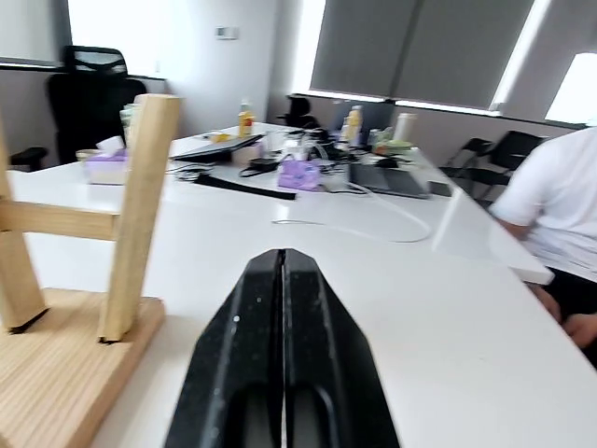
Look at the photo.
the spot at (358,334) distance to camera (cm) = 6
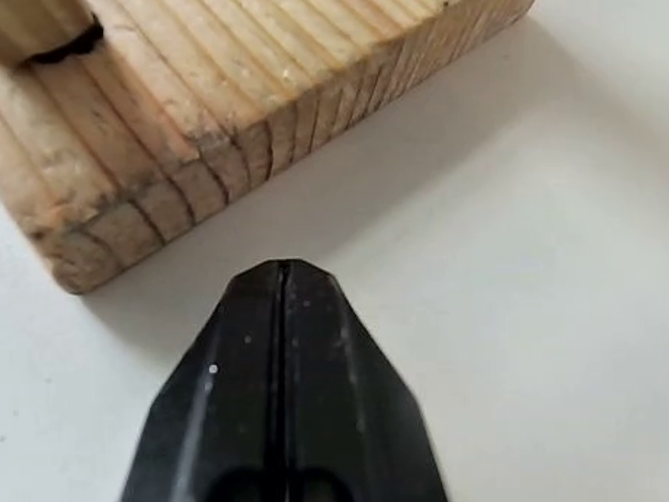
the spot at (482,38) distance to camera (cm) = 14
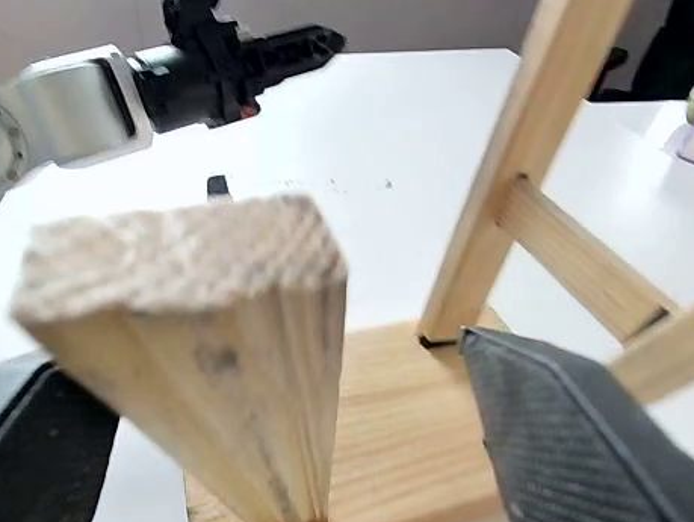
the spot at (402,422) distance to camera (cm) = 26
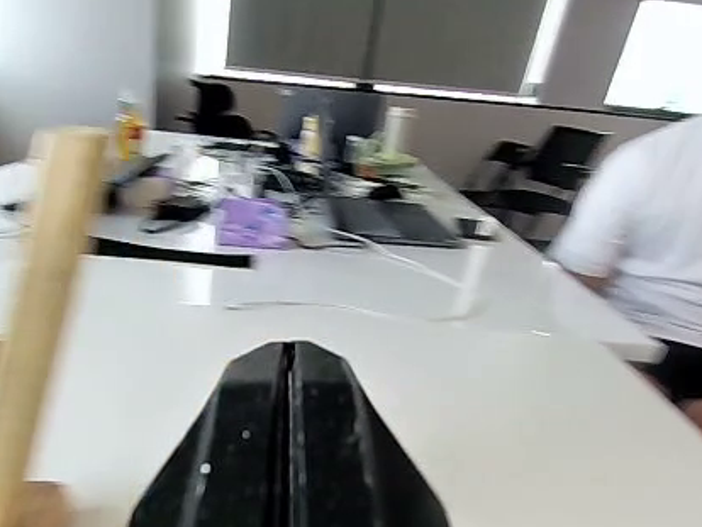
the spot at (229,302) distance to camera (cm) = 62
